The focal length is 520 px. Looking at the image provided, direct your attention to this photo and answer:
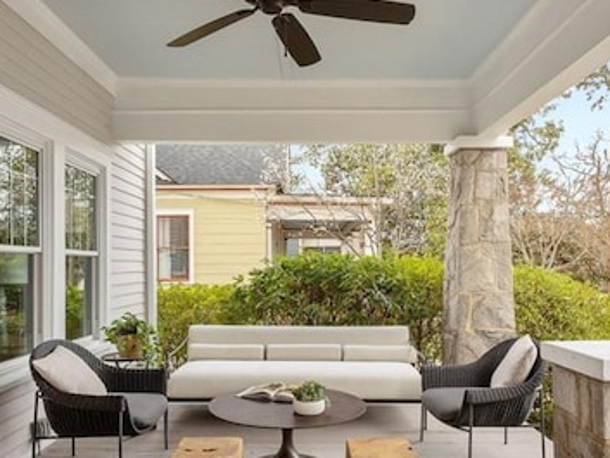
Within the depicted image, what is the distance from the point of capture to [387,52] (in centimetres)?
480

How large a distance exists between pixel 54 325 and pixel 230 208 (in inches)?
244

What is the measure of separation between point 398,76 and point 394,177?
4467 mm

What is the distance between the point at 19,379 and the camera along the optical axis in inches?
145

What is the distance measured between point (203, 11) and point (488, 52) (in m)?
2.49

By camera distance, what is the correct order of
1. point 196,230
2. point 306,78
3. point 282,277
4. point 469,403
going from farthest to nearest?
point 196,230
point 282,277
point 306,78
point 469,403

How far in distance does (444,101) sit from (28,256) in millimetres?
4194

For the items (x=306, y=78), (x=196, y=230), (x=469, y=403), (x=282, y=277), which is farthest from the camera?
(x=196, y=230)

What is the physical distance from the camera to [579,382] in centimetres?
283

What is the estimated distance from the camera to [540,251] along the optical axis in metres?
9.78

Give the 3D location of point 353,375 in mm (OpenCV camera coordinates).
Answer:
(430, 1300, 4528)

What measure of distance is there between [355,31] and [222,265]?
6593 millimetres

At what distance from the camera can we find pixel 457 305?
5434 mm

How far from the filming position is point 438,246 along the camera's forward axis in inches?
371

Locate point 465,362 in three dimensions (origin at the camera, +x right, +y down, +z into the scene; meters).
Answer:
(1.65, 1.37, 5.26)

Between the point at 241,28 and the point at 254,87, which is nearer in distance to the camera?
the point at 241,28

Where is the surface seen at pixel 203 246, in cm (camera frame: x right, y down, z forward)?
(-197, 36, 1025)

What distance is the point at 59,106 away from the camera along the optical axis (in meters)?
4.46

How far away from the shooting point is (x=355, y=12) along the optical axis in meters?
2.99

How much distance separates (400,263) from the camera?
21.5 feet

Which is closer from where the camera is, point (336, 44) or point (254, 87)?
point (336, 44)

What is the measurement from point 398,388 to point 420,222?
18.6 ft

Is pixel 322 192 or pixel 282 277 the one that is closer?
pixel 282 277
